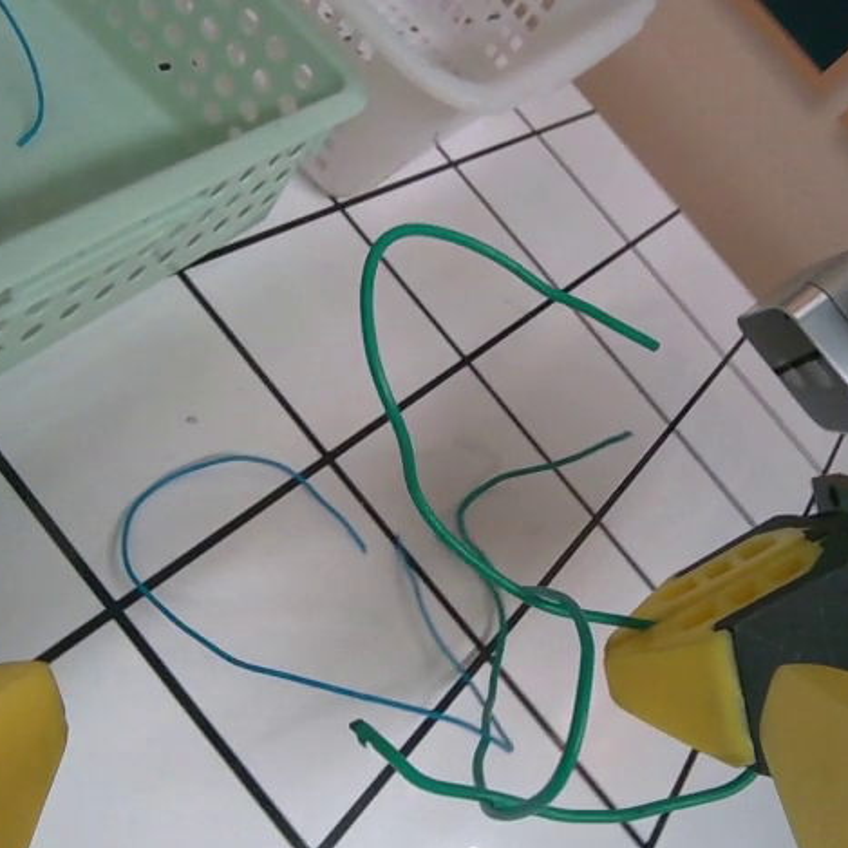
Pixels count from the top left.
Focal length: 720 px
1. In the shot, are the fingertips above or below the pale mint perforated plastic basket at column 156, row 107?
In the shot, the fingertips are below the pale mint perforated plastic basket at column 156, row 107.
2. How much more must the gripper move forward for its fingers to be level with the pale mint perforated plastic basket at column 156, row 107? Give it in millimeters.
Close to 283 millimeters.
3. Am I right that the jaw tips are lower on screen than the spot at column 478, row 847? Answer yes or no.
No.
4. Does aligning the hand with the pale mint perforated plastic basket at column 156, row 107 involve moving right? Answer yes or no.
no
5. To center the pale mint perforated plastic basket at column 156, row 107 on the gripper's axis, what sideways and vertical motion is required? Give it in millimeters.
Shift 114 millimeters to the left and 63 millimeters up.
